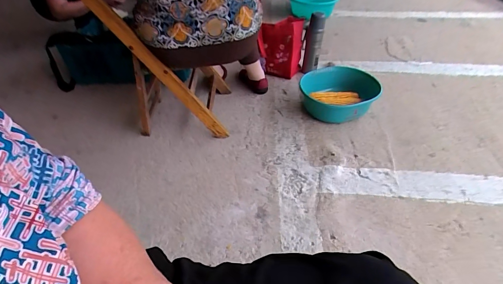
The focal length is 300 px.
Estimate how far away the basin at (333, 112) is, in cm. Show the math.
Edges: (299, 88), (382, 88)
True size ~ 34.2 cm
Apparent size = 382 - 299 = 83 px
Depth = focal length * true size / apparent size = 300 * 34.2 / 83 = 123.6 cm
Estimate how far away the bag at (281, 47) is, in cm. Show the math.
Edges: (289, 15), (289, 79)
True size ~ 31.2 cm
Apparent size = 79 - 15 = 64 px
Depth = focal length * true size / apparent size = 300 * 31.2 / 64 = 146.2 cm
